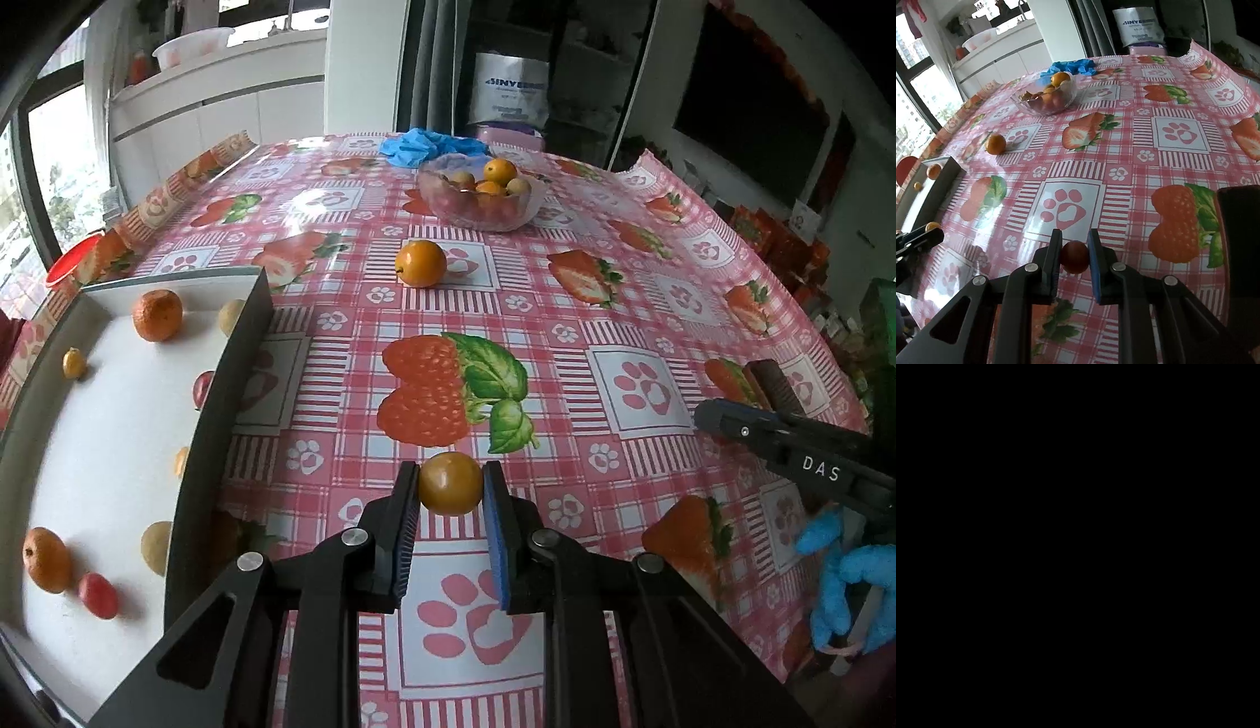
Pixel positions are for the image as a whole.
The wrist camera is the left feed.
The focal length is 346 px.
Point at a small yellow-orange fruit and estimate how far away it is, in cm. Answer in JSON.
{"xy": [451, 482], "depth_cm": 10.9}
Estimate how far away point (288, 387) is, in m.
0.175
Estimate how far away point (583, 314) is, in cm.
24.5
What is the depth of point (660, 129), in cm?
135.3
